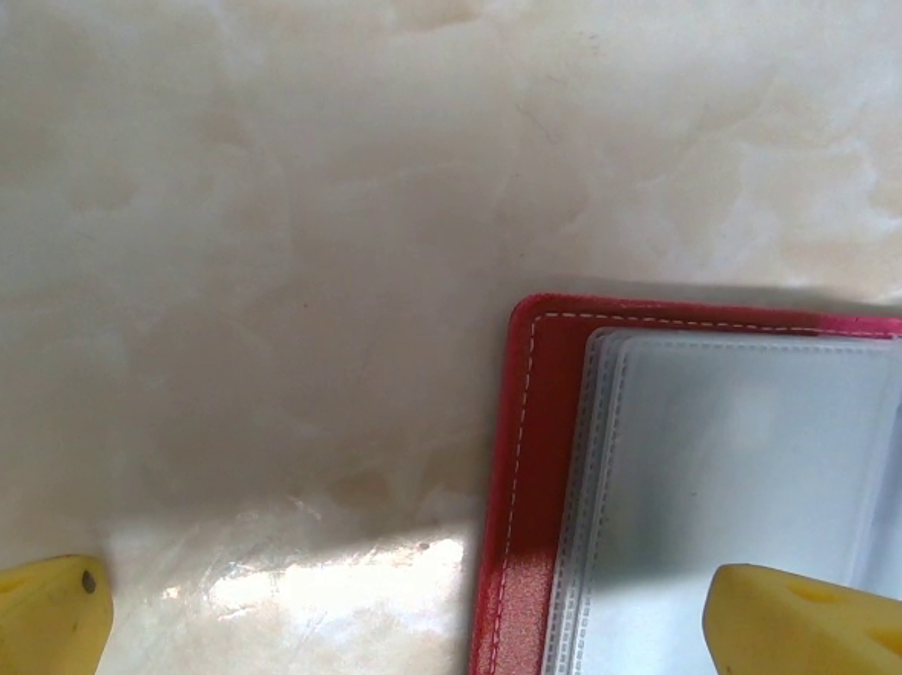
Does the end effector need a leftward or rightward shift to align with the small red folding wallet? right
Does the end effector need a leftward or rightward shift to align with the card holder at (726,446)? right
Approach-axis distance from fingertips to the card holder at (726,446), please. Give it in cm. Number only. 1.7
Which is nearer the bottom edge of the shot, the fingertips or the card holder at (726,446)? the fingertips
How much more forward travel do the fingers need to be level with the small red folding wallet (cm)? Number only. 2.0
